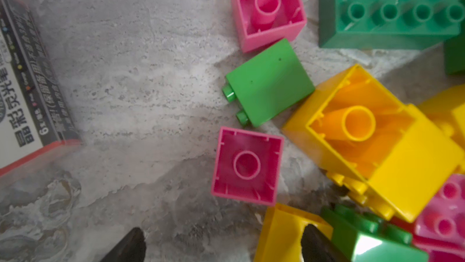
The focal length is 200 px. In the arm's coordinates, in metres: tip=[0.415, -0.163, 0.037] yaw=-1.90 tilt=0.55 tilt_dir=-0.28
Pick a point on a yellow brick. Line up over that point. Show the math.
Yellow brick: at (279, 247)
Spot straight below the gripper: (221, 219)
Error right in the picture ≈ 0.030 m
Error up in the picture ≈ -0.009 m
Picture right, in the arm's axes = (cos(yaw), sin(yaw)) = (cos(-1.90), sin(-1.90)) = (-0.323, -0.946)
Picture up, in the arm's axes = (-sin(yaw), cos(yaw)) = (0.946, -0.323)
Move = error right * picture right + error up * picture up = 0.030 * (-0.323, -0.946) + (-0.009) * (0.946, -0.323) = (-0.018, -0.025) m
Target = tip + move = (0.415, -0.163) + (-0.018, -0.025) = (0.397, -0.188) m
Length of the move = sqrt((-0.018)^2 + (-0.025)^2) = 0.031 m
Lined up before moving (within 0.02 m)? 0.031 >= 0.02, so no
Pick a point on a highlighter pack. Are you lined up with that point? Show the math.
Highlighter pack: at (9, 81)
Spot straight below the gripper: (221, 219)
Error right in the picture ≈ -0.114 m
Error up in the picture ≈ 0.075 m
Picture right, in the arm's axes = (cos(yaw), sin(yaw)) = (cos(-1.90), sin(-1.90)) = (-0.323, -0.946)
Picture up, in the arm's axes = (-sin(yaw), cos(yaw)) = (0.946, -0.323)
Move = error right * picture right + error up * picture up = -0.114 * (-0.323, -0.946) + 0.075 * (0.946, -0.323) = (0.108, 0.084) m
Target = tip + move = (0.415, -0.163) + (0.108, 0.084) = (0.523, -0.079) m
Length of the move = sqrt(0.108^2 + 0.084^2) = 0.137 m
Lined up (within 0.02 m)? 0.137 >= 0.02, so no
